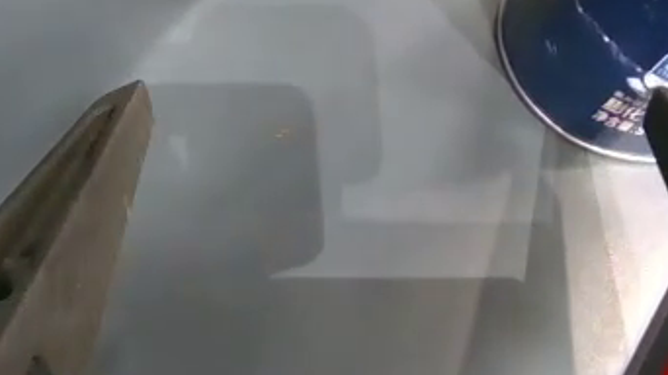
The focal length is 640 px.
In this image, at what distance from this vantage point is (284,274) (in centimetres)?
14.8

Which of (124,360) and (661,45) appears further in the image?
(124,360)

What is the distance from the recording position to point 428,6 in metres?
0.170

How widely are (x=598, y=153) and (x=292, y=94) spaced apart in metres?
0.078

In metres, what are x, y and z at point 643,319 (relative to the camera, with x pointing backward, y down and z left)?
(-0.141, 0.029, -0.069)

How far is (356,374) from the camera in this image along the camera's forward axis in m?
0.140

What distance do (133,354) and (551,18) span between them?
11.8cm

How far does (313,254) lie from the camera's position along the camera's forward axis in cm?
14.9

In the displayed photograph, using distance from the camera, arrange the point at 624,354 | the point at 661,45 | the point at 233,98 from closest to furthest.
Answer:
the point at 661,45, the point at 624,354, the point at 233,98

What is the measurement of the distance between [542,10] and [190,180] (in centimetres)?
9.2

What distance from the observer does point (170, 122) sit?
0.162 metres

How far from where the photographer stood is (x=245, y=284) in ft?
0.486

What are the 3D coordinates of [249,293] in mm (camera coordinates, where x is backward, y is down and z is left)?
(-147, 24, 19)

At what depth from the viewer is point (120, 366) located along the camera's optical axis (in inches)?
5.65

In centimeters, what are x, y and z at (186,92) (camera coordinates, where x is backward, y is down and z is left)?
(-16.4, -2.4, 3.8)

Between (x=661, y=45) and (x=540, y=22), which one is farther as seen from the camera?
(x=540, y=22)

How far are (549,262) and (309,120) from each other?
0.220 ft

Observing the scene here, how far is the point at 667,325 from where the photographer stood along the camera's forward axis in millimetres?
141

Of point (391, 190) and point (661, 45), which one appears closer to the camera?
point (661, 45)

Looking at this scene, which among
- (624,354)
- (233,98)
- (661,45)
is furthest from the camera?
(233,98)

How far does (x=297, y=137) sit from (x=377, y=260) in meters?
0.037

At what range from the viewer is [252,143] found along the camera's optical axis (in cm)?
15.9
